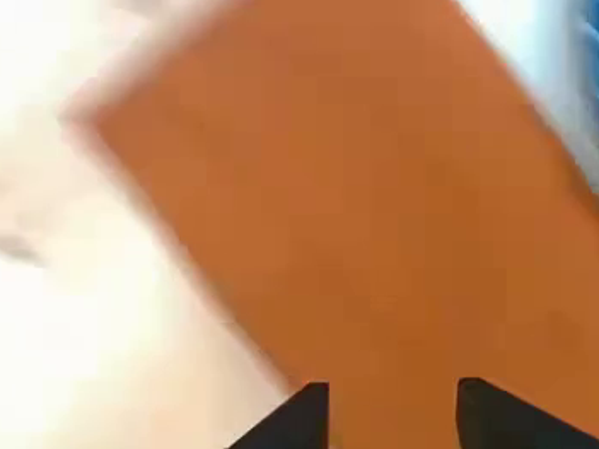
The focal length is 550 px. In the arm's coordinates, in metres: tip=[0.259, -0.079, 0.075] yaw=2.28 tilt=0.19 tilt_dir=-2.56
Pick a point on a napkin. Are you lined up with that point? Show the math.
Napkin: pixel (395, 251)
Going straight down, the gripper lands at: (373, 327)
Error right in the picture ≈ 0.007 m
Error up in the picture ≈ 0.025 m
Picture right, in the arm's axes = (cos(yaw), sin(yaw)) = (cos(2.28), sin(2.28)) = (-0.651, 0.759)
Picture up, in the arm's axes = (-sin(yaw), cos(yaw)) = (-0.759, -0.651)
Move = error right · picture right + error up · picture up = 0.007 · (-0.651, 0.759) + 0.025 · (-0.759, -0.651) = (-0.024, -0.011) m
Goal = tip + move = (0.259, -0.079) + (-0.024, -0.011) = (0.235, -0.090) m
Length of the move = √((-0.024)² + (-0.011)²) = 0.026 m
Lined up (within 0.02 m)? 0.026 ≥ 0.02, so no
